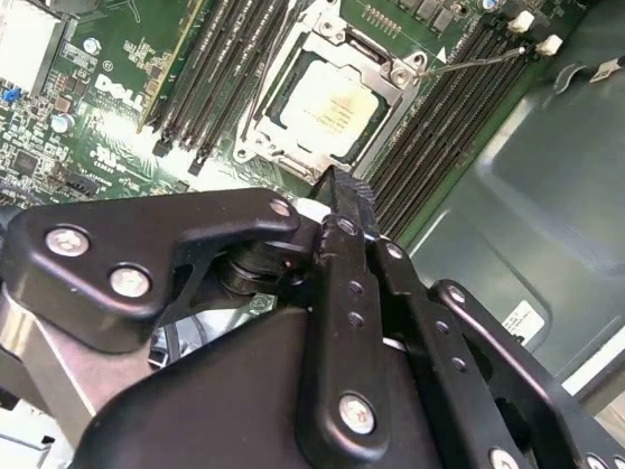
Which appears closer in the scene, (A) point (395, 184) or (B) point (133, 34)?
(B) point (133, 34)

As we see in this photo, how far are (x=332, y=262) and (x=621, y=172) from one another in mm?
142

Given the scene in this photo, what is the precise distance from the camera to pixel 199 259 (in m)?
0.096

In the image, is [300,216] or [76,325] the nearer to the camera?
[76,325]

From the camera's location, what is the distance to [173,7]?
0.219 m

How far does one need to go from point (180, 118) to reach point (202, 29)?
0.155 feet

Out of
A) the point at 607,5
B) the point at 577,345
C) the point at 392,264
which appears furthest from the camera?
the point at 607,5

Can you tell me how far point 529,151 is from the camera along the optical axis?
0.759ft

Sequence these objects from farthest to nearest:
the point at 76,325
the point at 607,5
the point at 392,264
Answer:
the point at 607,5 > the point at 392,264 > the point at 76,325

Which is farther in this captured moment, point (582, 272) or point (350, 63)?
point (350, 63)

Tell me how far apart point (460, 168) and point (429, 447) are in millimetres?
217

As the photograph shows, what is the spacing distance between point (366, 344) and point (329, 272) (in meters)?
0.021

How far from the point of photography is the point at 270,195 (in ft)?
0.394

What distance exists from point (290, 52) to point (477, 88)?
0.346ft

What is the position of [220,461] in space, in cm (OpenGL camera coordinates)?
(-1.2, -2.9, -5.8)

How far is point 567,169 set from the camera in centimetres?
20.2

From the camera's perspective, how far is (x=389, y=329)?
0.107 meters

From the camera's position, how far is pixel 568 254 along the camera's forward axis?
17.7cm

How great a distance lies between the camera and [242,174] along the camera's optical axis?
0.260 m

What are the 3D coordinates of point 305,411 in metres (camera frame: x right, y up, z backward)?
(-0.001, -0.026, -0.067)

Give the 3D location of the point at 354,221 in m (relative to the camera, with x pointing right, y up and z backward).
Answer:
(0.013, 0.004, -0.141)

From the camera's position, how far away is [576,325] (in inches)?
6.22

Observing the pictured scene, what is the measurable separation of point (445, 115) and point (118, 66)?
0.180 metres
